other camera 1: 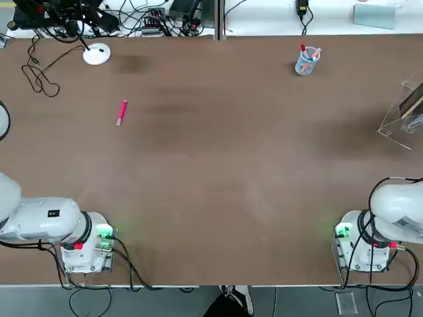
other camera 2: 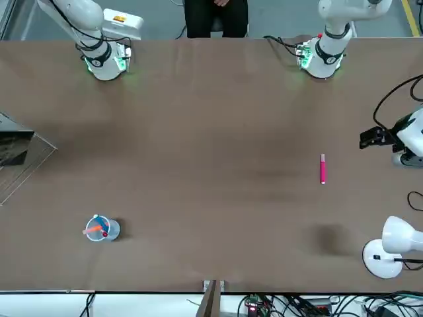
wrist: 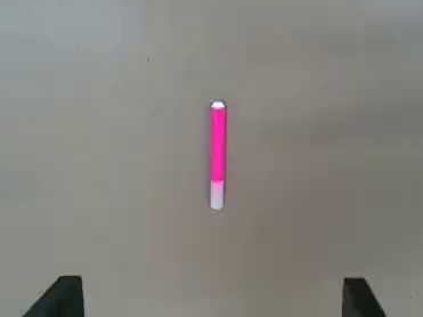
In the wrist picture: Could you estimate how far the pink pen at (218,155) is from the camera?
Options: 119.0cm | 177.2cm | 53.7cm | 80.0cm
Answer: 53.7cm
